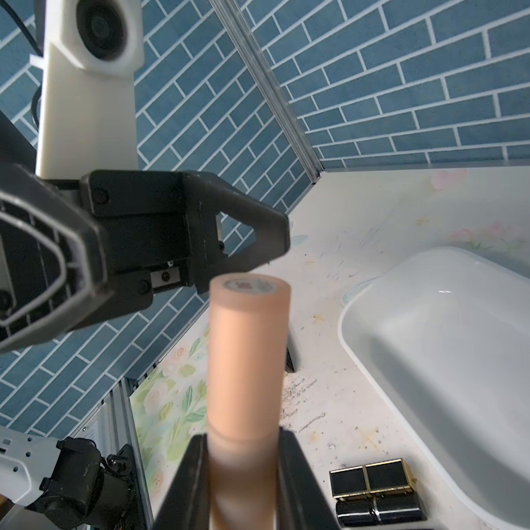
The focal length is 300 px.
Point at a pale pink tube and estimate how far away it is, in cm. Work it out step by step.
Position in the image: (232, 418)
Endpoints: (207, 401), (280, 403)
Apparent size = sqrt((280 - 207)**2 + (403 - 401)**2) = 73 px
Physical size ~ 1.9 cm
Distance from the camera = focal length * physical size / apparent size = 300 * 1.9 / 73 = 7.8 cm
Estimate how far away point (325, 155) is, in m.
0.773
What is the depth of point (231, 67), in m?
0.682
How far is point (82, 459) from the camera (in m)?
0.430
